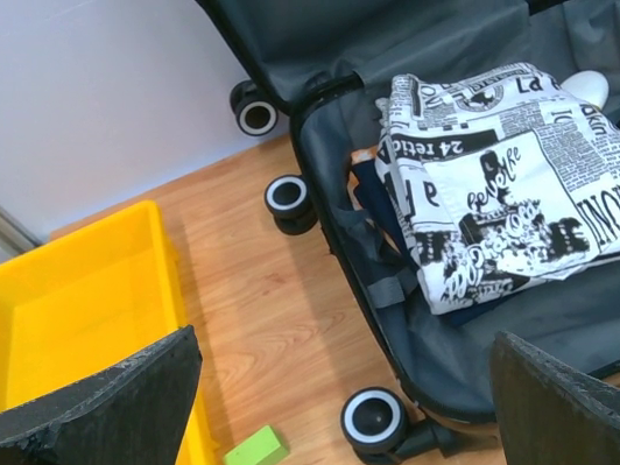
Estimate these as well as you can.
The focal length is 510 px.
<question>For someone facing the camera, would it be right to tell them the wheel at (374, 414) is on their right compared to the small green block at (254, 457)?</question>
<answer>no</answer>
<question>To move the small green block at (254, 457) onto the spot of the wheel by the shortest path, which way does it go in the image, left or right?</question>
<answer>right</answer>
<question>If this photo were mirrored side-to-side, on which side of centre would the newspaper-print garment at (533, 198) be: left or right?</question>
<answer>left</answer>
